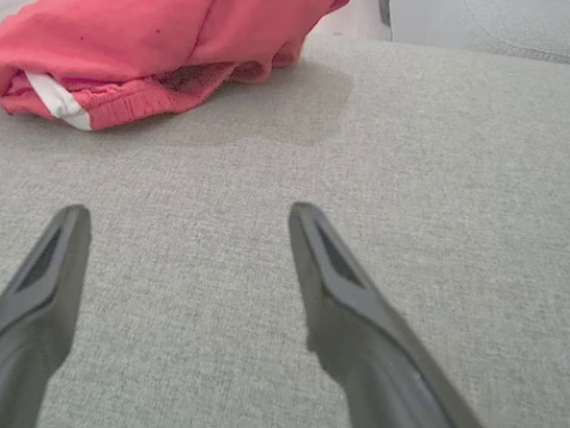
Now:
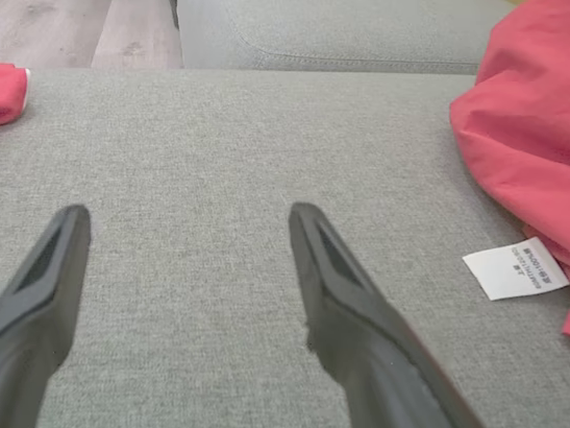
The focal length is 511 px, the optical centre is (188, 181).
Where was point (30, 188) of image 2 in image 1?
[321, 116]
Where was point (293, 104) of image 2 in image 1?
[563, 87]
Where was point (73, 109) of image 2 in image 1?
[343, 63]
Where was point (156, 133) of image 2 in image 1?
[427, 91]
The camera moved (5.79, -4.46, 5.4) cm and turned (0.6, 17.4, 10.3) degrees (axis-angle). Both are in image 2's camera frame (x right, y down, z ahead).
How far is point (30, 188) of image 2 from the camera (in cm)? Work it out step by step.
Match in image 1: (321, 116)
Lens distortion: small
Corrected for the turn = (321, 116) rotated by (-0.6, -17.4, -10.3) degrees = (151, 115)
Shift in x = 151 - 30 = 121 px
Pixels from centre = 151 - 188 = -37 px
Depth = (focal length × move right - pixels from centre × move ahead) / shift = (511 × 5.79 - (-37) × 5.4) / 121 = (2958.69 - (-199.8)) / 121 = 3158.49 / 121 = 26.1 cm
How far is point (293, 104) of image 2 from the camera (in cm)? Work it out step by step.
Match in image 1: (563, 87)
Lens distortion: too large to triangulate
Depth by eye ≈ 36.3 cm
